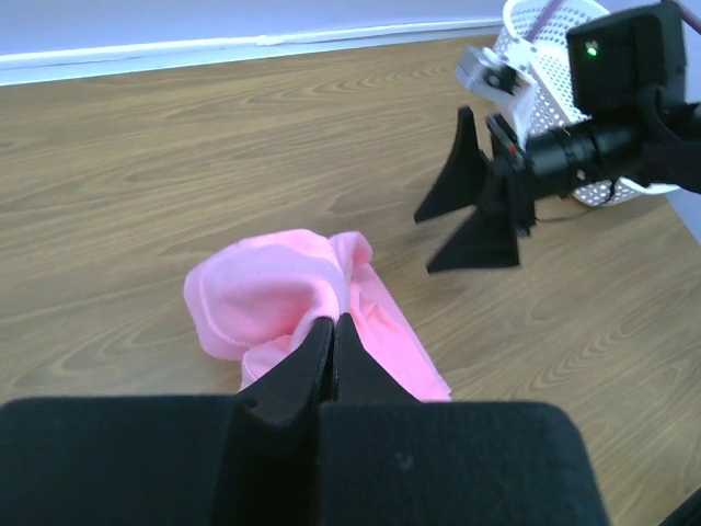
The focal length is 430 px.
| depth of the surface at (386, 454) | 0.03 metres. |
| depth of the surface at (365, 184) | 0.53 metres. |
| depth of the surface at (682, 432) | 0.52 metres. |
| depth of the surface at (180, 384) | 0.39 metres. |
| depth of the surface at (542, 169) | 0.35 metres. |
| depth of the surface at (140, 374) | 0.38 metres. |
